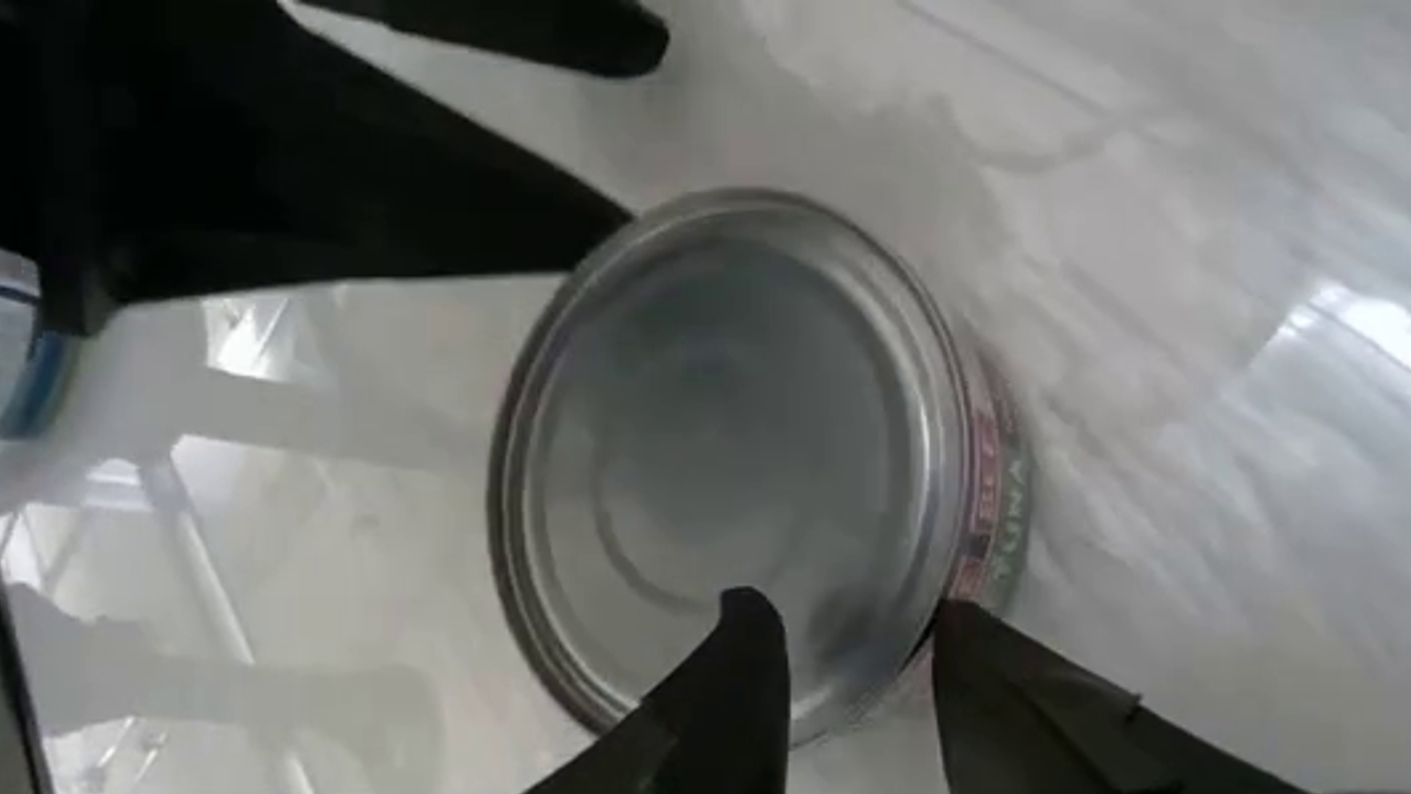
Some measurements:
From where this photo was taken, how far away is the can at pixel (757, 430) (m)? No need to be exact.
From where the picture was taken, the can at pixel (757, 430) is about 0.13 m away.
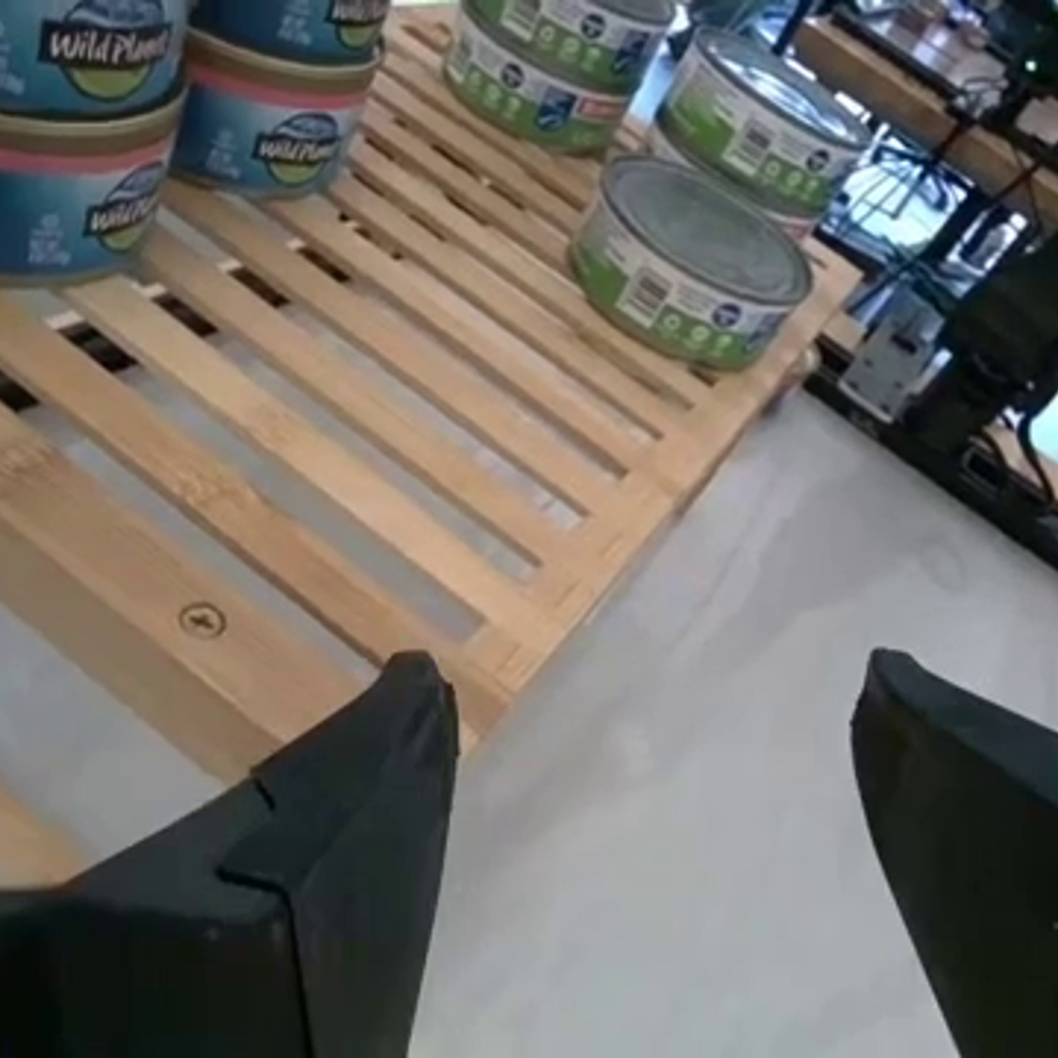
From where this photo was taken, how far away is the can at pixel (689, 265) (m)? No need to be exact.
From where the picture was taken, the can at pixel (689, 265) is about 0.31 m away.
